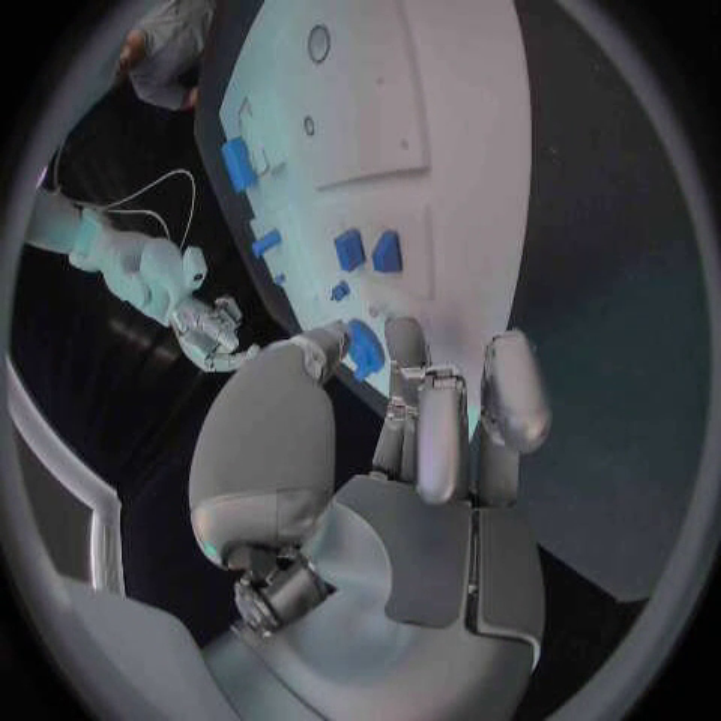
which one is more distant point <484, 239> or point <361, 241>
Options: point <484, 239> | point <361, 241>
point <361, 241>
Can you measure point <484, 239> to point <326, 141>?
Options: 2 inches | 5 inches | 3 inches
5 inches
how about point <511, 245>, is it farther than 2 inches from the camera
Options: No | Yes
Yes
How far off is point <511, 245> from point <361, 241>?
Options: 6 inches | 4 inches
4 inches
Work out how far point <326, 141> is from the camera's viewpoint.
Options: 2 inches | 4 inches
4 inches
